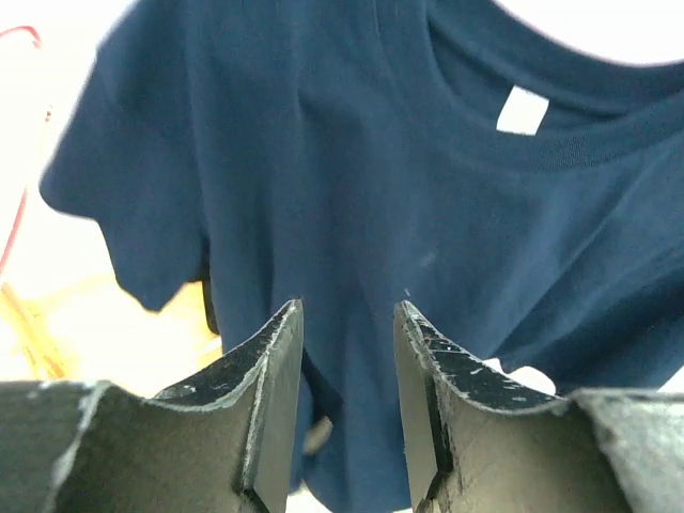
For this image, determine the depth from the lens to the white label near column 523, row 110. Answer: about 23.5 cm
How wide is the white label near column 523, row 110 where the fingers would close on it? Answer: about 2.3 cm
